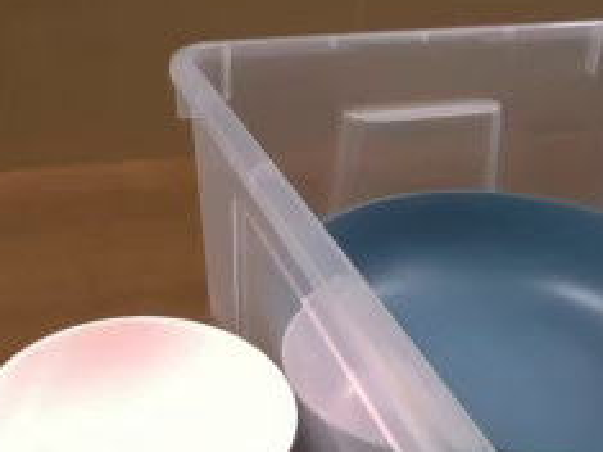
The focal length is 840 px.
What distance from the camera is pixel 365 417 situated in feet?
0.81

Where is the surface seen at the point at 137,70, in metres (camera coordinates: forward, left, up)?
(0.584, 0.116, 0.109)

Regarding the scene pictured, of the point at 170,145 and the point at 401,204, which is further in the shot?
the point at 170,145

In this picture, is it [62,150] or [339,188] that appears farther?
[62,150]

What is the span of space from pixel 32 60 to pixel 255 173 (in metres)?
0.33

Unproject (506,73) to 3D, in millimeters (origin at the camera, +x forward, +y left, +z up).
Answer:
(464, -108, 81)

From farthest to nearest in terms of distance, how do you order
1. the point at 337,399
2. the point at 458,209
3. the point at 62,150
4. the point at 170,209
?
the point at 62,150, the point at 170,209, the point at 458,209, the point at 337,399

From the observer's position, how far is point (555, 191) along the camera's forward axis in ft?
1.68

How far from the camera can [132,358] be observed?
0.35 metres

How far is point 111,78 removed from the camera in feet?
1.91

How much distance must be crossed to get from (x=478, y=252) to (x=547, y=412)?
0.346ft

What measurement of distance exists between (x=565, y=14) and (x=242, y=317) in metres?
0.42

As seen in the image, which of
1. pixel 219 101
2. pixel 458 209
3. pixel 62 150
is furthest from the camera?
pixel 62 150

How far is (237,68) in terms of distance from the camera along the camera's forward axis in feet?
1.36

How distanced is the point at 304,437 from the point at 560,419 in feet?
0.37

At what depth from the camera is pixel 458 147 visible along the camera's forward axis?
18.43 inches

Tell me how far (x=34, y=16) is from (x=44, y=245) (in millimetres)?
160

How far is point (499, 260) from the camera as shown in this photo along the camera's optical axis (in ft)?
1.45

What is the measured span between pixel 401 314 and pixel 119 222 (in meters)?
0.21

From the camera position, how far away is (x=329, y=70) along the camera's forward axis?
1.416 feet

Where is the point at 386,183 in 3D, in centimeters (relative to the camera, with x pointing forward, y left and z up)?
(46.3, -4.5, 2.3)

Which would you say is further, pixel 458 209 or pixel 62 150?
pixel 62 150

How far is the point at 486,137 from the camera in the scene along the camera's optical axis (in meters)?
0.47
